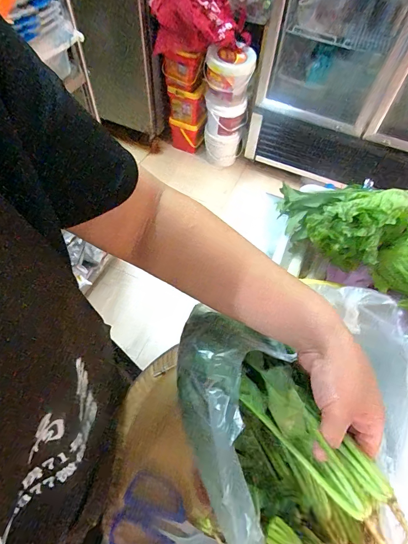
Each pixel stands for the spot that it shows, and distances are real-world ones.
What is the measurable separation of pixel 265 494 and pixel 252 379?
0.137 m

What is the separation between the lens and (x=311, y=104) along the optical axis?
1.655 meters

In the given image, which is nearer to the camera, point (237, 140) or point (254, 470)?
point (254, 470)

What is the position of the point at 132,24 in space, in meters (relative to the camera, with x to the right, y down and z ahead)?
(-0.320, -1.112, 1.458)

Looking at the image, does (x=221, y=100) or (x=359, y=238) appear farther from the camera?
(x=221, y=100)

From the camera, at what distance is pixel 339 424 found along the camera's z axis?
30.4cm

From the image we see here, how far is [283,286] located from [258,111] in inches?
67.26

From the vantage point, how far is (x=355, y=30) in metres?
1.374

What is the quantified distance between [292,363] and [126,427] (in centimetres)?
28.0

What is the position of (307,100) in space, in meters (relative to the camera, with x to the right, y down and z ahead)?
(0.531, -0.880, 1.660)

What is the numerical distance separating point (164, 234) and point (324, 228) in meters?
0.385

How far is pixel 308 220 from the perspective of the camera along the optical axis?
0.657 meters

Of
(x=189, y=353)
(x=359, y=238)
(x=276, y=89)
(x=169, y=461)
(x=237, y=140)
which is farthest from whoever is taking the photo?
(x=237, y=140)

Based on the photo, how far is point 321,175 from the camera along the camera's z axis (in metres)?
1.796

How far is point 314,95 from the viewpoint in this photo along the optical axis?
1.630 m

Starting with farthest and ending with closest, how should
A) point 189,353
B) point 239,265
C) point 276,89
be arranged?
point 276,89, point 189,353, point 239,265

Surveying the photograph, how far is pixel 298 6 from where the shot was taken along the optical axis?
1.409 metres

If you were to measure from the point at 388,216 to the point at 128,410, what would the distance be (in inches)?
20.08

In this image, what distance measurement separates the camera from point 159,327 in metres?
1.579

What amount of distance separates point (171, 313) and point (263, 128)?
1125 mm

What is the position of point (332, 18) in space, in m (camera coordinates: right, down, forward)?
(0.547, -1.080, 1.367)

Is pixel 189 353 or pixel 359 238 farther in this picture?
pixel 359 238

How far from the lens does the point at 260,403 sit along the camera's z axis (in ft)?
1.147
